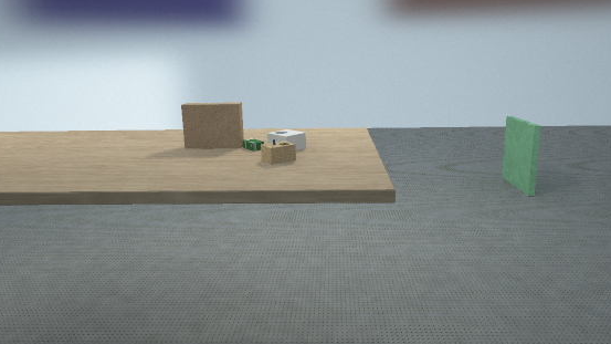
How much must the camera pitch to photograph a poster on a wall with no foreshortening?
about 16 deg
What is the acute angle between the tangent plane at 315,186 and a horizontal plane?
about 2 deg
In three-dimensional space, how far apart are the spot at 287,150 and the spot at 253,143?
about 176 millimetres
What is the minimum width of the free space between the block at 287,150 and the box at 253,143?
about 115 millimetres
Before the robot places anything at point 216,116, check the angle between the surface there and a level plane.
about 90 deg
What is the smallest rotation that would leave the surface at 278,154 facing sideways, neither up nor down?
about 0 deg
